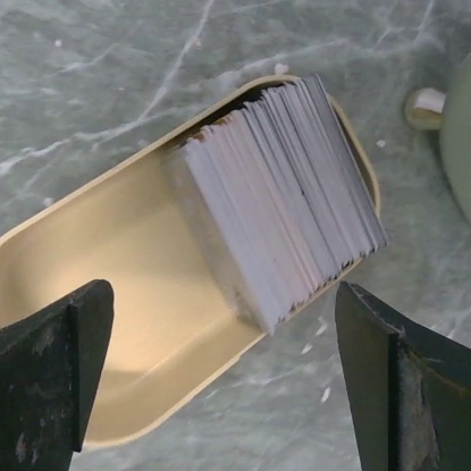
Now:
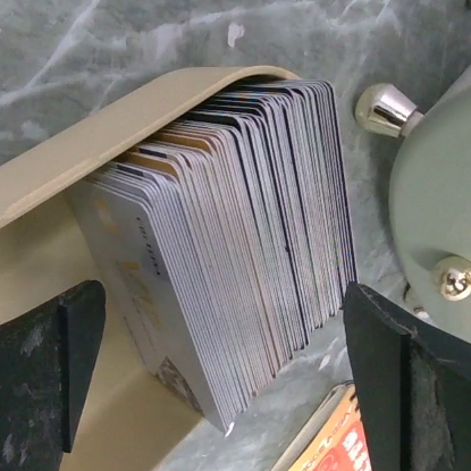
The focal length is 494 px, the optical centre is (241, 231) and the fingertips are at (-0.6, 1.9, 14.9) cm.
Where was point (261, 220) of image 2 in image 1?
[273, 167]
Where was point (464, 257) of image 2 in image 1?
out of view
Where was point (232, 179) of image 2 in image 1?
[245, 139]
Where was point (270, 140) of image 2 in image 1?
[272, 114]
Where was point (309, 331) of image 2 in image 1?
[338, 262]
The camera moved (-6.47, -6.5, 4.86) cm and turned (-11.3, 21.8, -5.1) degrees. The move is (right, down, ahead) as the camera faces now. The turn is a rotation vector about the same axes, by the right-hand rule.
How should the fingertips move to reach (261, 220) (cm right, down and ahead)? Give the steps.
Same point in image 1: (273, 167)
Lens distortion: small
Corrected for the turn = (273, 167) rotated by (11.3, -21.8, 5.1) degrees = (87, 52)
Parallax in x = 87 - 261 = -174 px
Pixels from centre = 87 - 241 = -154 px
Depth = (focal length * move right - pixels from centre * move ahead) / parallax = (494 * (-6.47) - (-154) * 4.86) / (-174) = (-3196.18 - (-748.44)) / (-174) = -2447.74 / (-174) = 14.1 cm
Right of the camera = (x - centre x) * depth / focal length = (261 - 241) * 14.1 / 494 = 0.6 cm
Down from the camera = (y - centre y) * depth / focal length = (220 - 231) * 14.1 / 494 = -0.3 cm
Offset = (right, down, depth) - fingertips = (0.6, -0.3, 14.1) - (-0.6, 1.9, 14.9) = (1.2, -2.2, -0.8) cm
Between the fingers? no
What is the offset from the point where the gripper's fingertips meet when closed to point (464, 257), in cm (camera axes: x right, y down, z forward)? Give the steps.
Same point in image 1: out of view, so can't triangulate
Estimated depth ~ 24.4 cm
Right of the camera = (x - centre x) * depth / focal length = (464 - 241) * 24.4 / 494 = 11.0 cm
Down from the camera = (y - centre y) * depth / focal length = (257 - 231) * 24.4 / 494 = 1.3 cm
Offset = (right, down, depth) - fingertips = (11.0, 1.3, 24.4) - (-0.6, 1.9, 14.9) = (11.6, -0.6, 9.5) cm
Between the fingers? no
